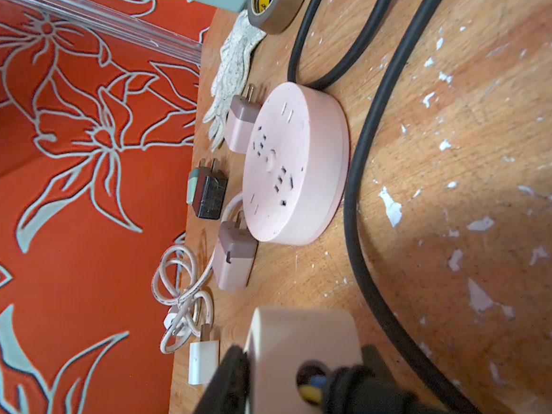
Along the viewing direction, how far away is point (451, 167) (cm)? 12.2 cm.
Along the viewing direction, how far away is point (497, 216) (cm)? 10.5 cm.
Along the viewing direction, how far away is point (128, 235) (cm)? 61.2 cm.
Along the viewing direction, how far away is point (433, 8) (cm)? 13.5 cm.
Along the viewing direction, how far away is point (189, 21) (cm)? 70.7 cm.
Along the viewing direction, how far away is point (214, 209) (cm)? 40.1 cm.
